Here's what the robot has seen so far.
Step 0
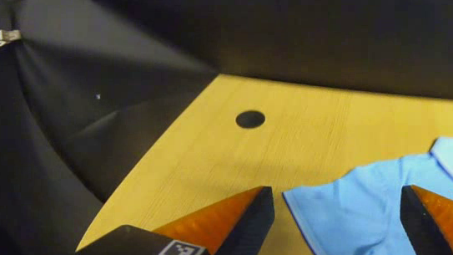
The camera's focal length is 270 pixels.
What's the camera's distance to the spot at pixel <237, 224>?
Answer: 12.4 cm.
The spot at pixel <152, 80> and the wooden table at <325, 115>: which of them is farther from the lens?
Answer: The spot at pixel <152, 80>.
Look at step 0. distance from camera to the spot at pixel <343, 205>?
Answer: 31.2 cm.
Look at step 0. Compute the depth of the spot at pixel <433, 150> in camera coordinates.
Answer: 32.6 cm.
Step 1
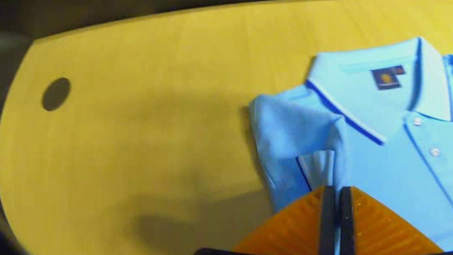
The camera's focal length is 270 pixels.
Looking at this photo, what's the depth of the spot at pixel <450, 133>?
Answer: 19.0 cm.
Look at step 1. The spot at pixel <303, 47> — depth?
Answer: 28.8 cm.
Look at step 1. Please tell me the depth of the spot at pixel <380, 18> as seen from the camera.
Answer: 29.1 cm.
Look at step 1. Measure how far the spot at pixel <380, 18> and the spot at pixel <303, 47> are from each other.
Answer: 12.9 cm.
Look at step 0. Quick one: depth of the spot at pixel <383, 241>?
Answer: 25.5 cm.
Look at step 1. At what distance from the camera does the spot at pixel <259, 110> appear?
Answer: 22.9 cm.
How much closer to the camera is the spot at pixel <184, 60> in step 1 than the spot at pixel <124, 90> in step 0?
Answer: 31.4 cm.
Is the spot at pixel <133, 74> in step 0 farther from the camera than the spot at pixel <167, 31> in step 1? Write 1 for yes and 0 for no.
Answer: 1
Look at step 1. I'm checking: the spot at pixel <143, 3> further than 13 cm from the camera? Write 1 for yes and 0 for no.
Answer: 1
